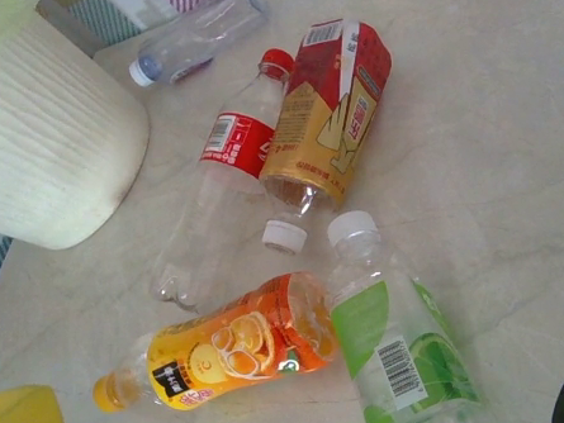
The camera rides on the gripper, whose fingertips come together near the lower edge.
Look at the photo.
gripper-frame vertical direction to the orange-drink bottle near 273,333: down
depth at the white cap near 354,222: 326 millimetres
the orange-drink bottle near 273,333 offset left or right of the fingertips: left 18 millimetres
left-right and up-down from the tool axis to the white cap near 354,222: right 33 millimetres and down 73 millimetres
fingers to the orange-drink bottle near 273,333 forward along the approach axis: 172 millimetres
